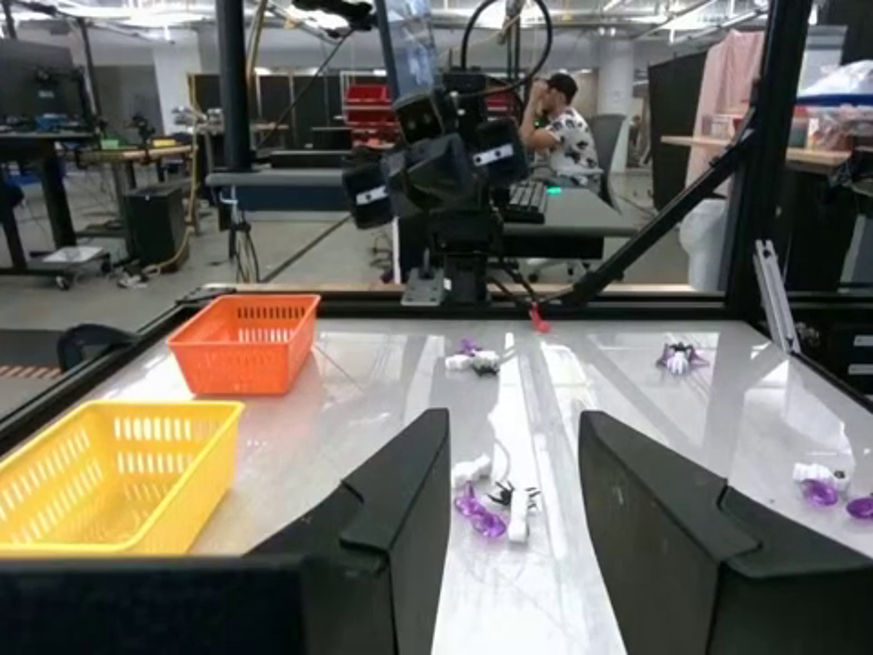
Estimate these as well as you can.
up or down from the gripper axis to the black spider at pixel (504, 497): down
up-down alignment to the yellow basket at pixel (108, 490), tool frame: down 0.181 m
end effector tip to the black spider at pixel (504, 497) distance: 0.292 m
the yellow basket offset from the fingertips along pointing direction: 0.240 m
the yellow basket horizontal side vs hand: left
